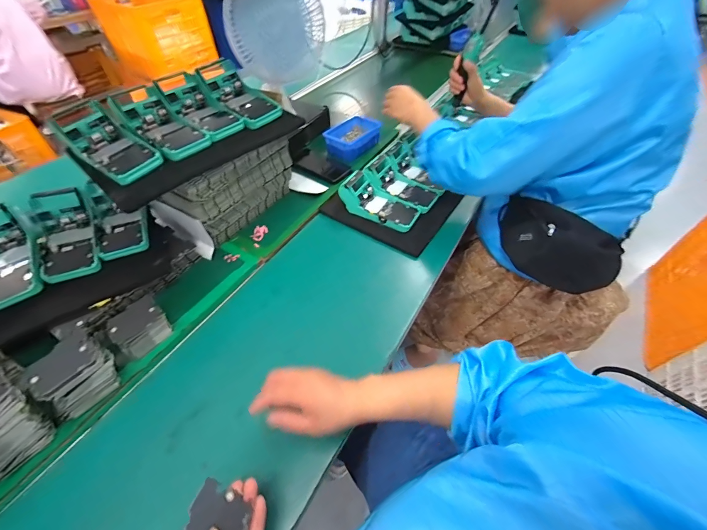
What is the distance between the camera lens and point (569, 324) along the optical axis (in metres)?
0.77

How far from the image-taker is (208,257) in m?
0.59

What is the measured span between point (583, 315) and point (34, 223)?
1.16 m

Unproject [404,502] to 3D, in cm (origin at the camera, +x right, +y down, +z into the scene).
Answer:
(4.4, 20.6, 26.7)

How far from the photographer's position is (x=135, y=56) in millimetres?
1933

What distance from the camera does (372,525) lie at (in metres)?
0.27

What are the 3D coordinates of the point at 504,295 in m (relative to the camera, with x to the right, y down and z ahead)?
(0.376, 0.075, 0.767)

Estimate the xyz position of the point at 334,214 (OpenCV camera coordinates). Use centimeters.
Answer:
(-4.2, -10.9, 67.3)

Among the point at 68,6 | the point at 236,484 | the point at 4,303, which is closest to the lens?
the point at 236,484

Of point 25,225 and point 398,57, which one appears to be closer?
point 25,225

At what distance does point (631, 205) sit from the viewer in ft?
1.88

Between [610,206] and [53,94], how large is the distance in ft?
8.64

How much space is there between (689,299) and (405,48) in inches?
60.03

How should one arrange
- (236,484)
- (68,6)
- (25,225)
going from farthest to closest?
(68,6), (25,225), (236,484)

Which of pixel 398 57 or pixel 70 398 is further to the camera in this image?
pixel 398 57

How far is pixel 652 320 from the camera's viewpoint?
132.3 cm

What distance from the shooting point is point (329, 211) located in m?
0.68

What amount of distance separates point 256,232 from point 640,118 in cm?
67.1

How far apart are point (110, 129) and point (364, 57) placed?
1.15 metres

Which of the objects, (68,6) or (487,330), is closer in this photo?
(487,330)

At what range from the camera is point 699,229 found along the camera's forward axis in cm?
113.7

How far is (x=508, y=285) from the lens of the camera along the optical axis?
75.4 centimetres

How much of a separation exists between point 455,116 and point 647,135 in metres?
0.56
